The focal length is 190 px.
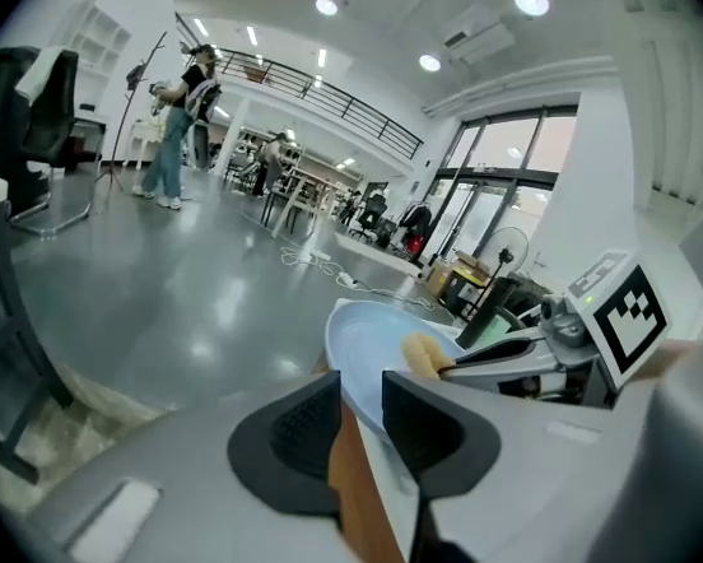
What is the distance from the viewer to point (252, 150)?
14.399 ft

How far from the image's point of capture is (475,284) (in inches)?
85.58

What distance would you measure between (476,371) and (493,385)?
0.018 metres

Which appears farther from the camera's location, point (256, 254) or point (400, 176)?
point (400, 176)

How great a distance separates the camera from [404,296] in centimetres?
213.2

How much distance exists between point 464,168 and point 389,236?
2.501 m

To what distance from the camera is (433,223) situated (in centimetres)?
425.8

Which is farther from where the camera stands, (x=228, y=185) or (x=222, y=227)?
(x=228, y=185)

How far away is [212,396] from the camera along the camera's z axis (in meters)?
0.504

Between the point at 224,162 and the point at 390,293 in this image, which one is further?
the point at 224,162

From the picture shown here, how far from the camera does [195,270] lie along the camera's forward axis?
3.141 ft

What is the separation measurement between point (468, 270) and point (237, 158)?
495.9 cm

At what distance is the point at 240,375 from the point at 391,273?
2.424m

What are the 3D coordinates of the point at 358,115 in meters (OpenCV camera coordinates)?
(0.142, -4.611, 4.349)

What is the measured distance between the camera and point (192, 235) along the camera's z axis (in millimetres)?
1238

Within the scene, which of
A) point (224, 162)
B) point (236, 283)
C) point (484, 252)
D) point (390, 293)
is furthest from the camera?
point (224, 162)

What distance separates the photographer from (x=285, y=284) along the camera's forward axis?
4.198ft

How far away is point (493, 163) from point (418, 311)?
12.090ft

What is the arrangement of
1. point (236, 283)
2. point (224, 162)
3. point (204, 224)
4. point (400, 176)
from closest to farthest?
point (236, 283) → point (204, 224) → point (224, 162) → point (400, 176)

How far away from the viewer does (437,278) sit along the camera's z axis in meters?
2.714

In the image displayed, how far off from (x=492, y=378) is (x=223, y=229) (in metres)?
2.001

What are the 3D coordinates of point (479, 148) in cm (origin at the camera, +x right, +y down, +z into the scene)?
(294.4, -313.0, 341.3)

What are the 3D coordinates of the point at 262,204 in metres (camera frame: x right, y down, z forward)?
(-1.542, -1.334, 3.067)
